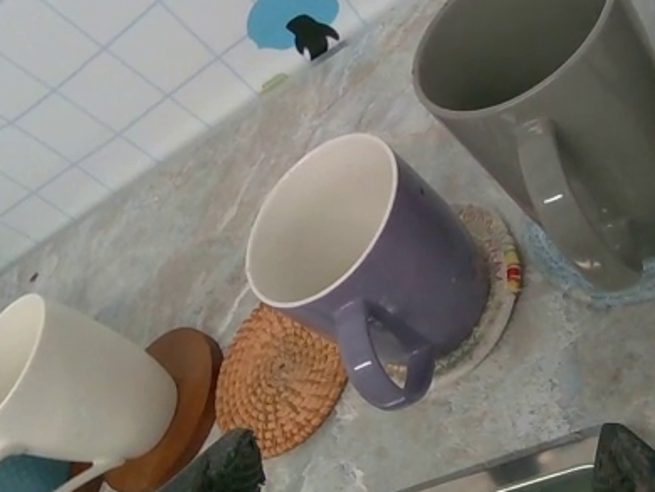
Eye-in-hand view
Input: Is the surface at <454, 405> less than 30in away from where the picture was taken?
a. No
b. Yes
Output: b.
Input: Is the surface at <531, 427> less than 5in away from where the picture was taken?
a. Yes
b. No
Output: b.
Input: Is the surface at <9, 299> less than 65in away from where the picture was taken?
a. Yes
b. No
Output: a.
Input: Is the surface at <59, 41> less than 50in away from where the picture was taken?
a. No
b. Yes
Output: b.
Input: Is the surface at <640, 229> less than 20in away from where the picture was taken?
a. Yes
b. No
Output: a.
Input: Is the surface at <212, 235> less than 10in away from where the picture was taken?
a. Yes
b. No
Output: b.
